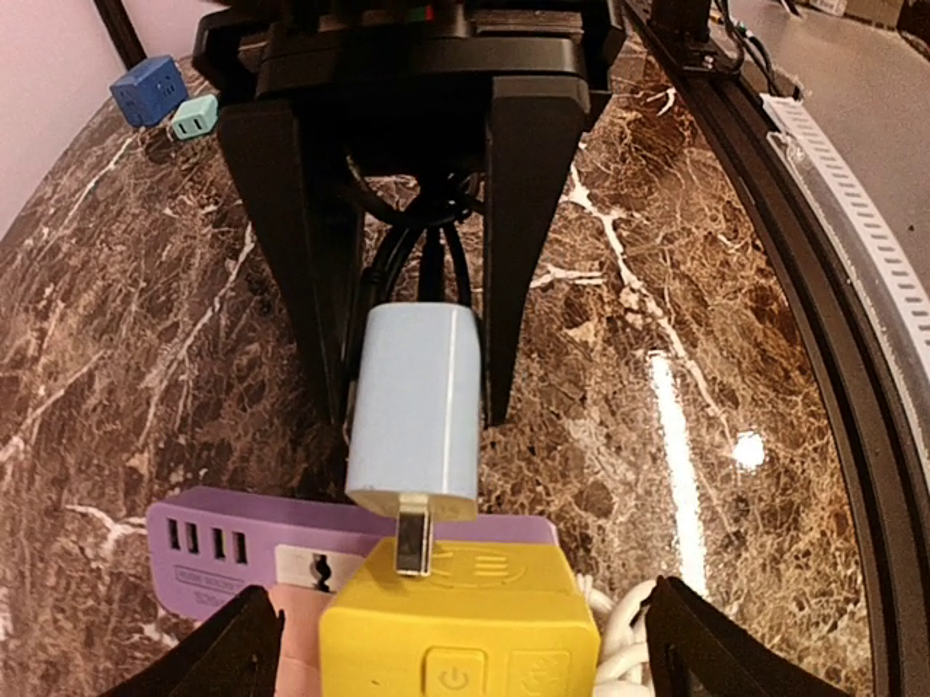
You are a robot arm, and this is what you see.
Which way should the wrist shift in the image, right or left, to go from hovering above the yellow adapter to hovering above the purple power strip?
Left.

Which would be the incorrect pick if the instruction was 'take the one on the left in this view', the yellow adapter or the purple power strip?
The yellow adapter.

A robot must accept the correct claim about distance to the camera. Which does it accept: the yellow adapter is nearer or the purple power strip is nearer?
The yellow adapter is nearer.

